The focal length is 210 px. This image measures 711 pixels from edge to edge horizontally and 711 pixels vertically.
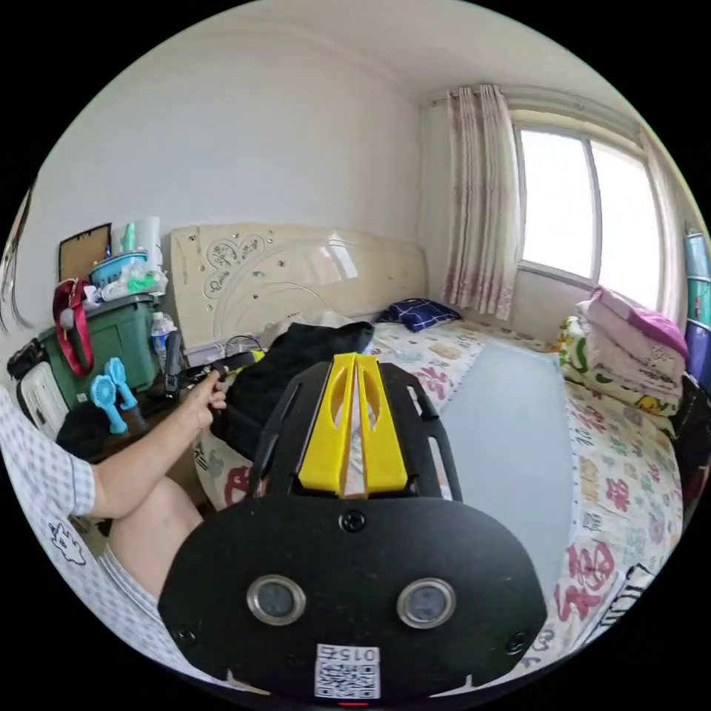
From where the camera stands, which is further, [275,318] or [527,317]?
[527,317]

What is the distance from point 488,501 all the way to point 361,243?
1.689 meters

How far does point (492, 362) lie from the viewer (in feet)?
3.338

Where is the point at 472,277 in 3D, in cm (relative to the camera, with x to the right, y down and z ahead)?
(107.6, -77.4, 165.1)

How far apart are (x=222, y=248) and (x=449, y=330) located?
160.0cm

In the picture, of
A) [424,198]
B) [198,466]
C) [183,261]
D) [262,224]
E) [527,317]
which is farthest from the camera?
[424,198]

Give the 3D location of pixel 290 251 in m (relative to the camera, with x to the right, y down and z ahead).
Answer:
(-0.385, -0.667, 1.130)

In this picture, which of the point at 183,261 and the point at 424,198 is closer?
the point at 183,261

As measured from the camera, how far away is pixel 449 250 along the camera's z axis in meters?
1.702

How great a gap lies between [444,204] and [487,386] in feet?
6.264

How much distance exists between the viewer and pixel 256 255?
1005mm

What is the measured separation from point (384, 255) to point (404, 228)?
0.485m

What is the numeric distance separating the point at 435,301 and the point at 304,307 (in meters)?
1.461

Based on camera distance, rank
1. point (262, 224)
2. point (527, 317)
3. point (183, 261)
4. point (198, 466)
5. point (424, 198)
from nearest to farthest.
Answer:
point (198, 466) < point (183, 261) < point (262, 224) < point (527, 317) < point (424, 198)

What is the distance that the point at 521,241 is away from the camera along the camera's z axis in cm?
141.5

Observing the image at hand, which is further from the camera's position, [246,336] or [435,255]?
[435,255]

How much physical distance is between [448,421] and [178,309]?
1.277 metres

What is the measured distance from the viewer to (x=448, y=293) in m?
1.899

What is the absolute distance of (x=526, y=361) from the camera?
1045mm

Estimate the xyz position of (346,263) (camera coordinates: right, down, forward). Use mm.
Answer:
(-54, -712, 1415)

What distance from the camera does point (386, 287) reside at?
5.660ft

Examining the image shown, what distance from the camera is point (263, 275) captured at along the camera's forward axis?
3.460ft

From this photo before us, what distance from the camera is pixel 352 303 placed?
152.2cm
